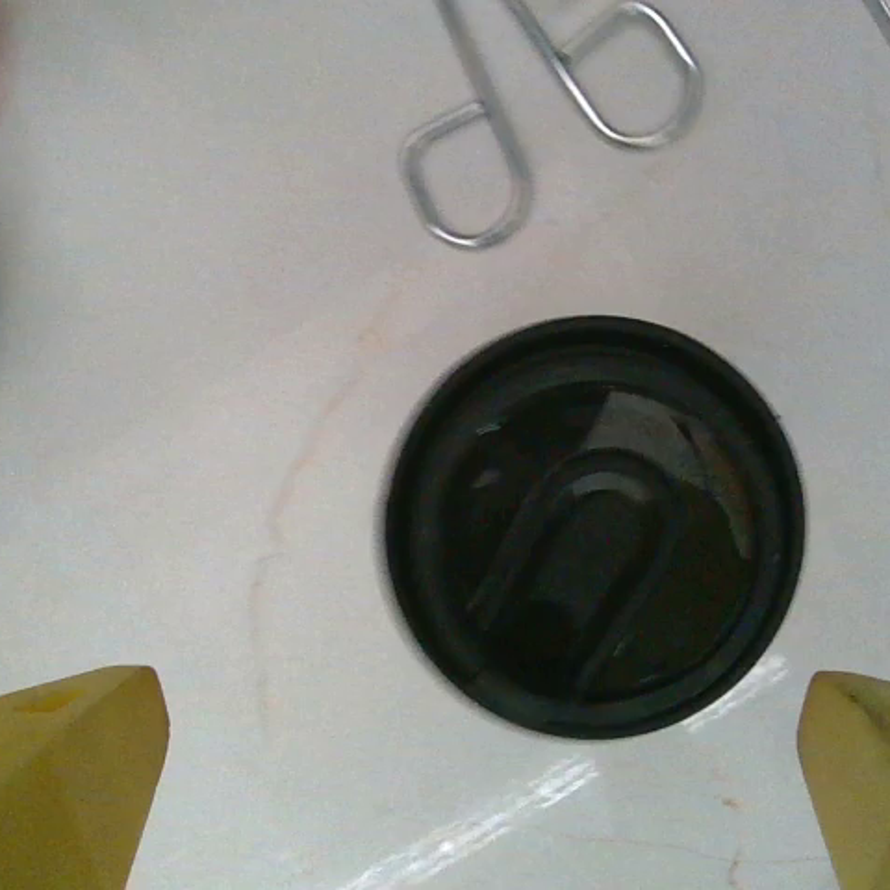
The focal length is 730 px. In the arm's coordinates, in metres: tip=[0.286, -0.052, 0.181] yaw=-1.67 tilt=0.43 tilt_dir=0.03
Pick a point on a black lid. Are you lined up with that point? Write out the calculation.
Black lid: pixel (592, 529)
Going straight down, the gripper lands at: (497, 607)
Gap right in the image ≈ 0.019 m
Gap up in the image ≈ 0.016 m
Image right, in the arm's axes = (cos(yaw), sin(yaw)) = (cos(-1.67), sin(-1.67)) = (-0.099, -0.995)
Image up, in the arm's axes = (-sin(yaw), cos(yaw)) = (0.995, -0.099)
Move = gap right × image right + gap up × image up = 0.019 × (-0.099, -0.995) + 0.016 × (0.995, -0.099) = (0.014, -0.020) m
New position = tip + move = (0.286, -0.052) + (0.014, -0.020) = (0.300, -0.072) m
Length of the move = √(0.014² + (-0.020)²) = 0.024 m
Lined up (within 0.02 m)? 0.024 ≥ 0.02, so no
